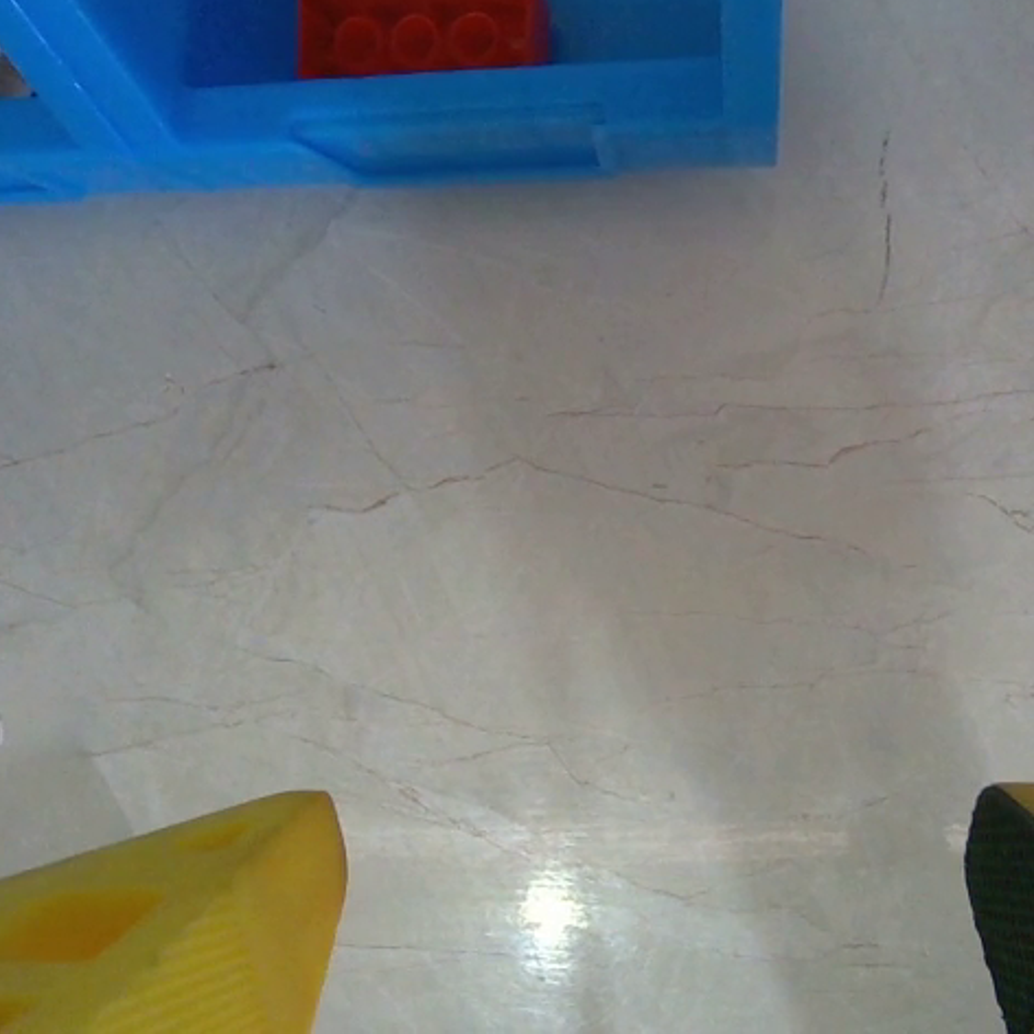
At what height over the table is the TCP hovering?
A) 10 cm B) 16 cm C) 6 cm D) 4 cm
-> B
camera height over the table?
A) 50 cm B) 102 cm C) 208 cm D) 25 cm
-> D
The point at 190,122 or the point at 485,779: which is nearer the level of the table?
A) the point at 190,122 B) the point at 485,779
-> B
